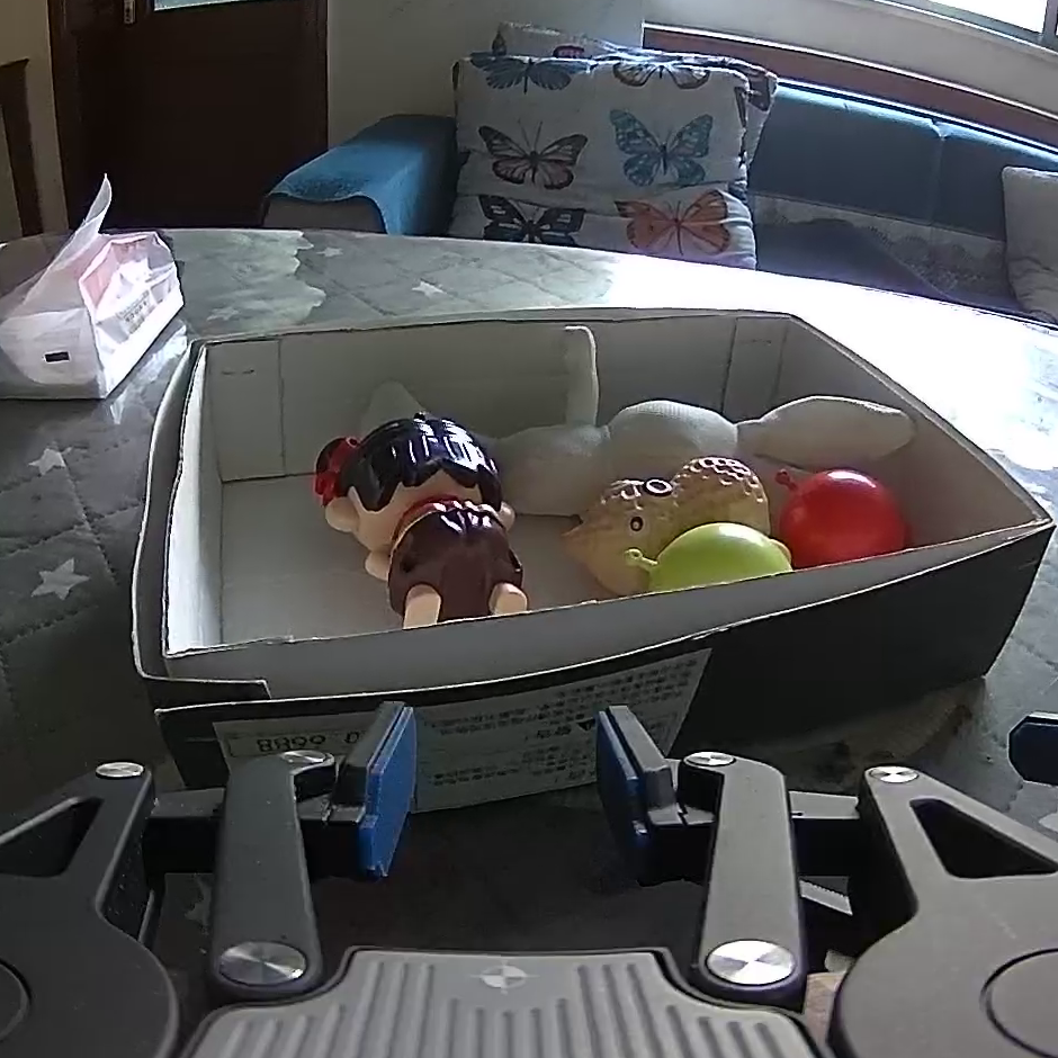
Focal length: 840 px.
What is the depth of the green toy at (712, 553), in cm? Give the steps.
Real size ≈ 4.9 cm
Opposite edges: (634, 565), (782, 543)
Size in pixels = √((782 - 634)² + (565 - 543)²) = 150 px
Distance from the camera = focal length · real size / size in pixels = 840 · 4.9 / 150 = 27.4 cm
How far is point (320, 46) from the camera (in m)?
1.834
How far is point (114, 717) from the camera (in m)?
0.249
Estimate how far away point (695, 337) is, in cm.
37.9
